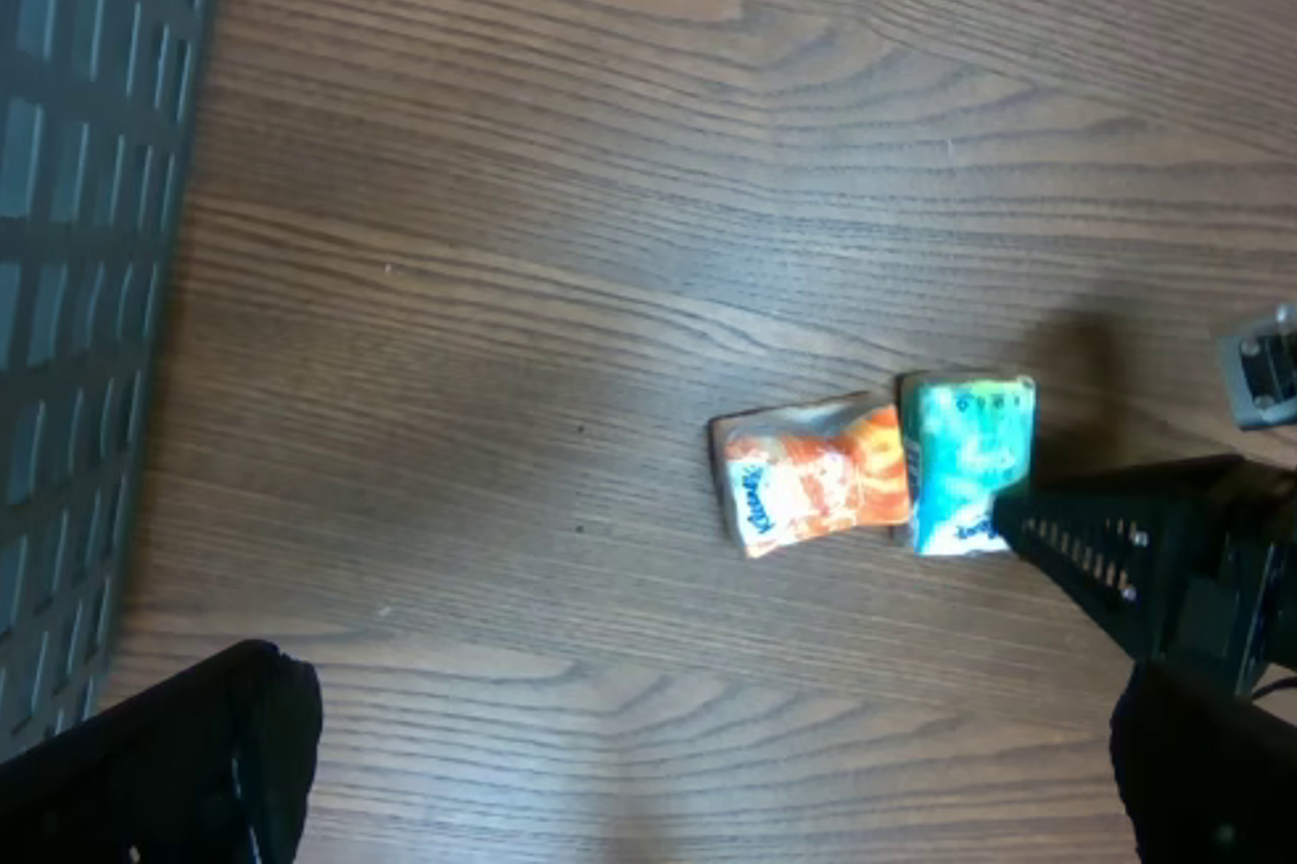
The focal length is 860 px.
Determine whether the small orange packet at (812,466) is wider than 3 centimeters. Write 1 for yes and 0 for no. 1
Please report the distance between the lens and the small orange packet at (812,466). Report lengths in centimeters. Roughly 34.1 centimeters from the viewpoint.
